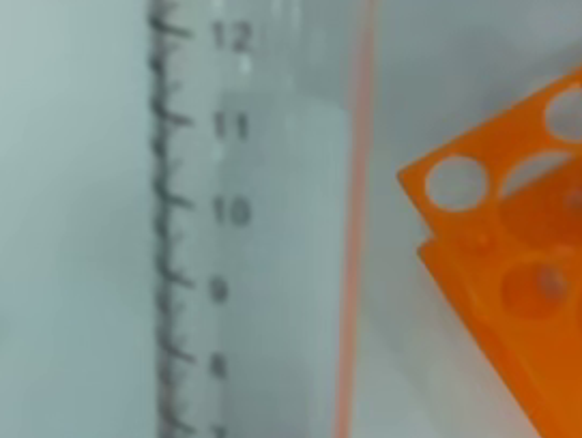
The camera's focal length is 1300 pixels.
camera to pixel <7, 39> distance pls Roughly 18.5 in.
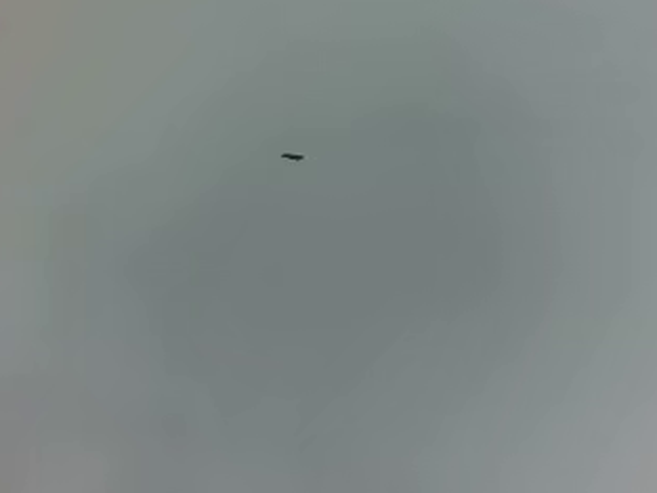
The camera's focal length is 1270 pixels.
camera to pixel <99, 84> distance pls Roughly 19.2 in.
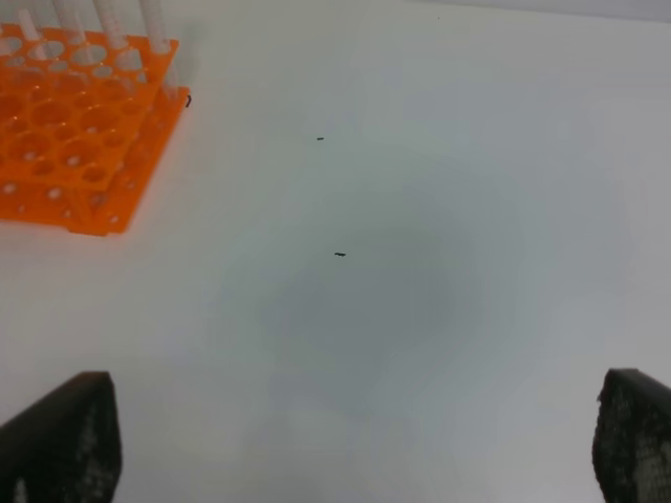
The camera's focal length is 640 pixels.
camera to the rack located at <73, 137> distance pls Roughly 18.3 in.
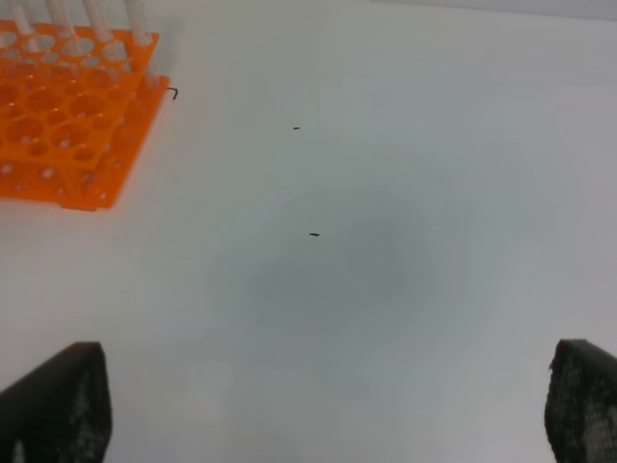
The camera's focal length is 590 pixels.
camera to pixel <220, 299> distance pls Roughly 17.0 in.
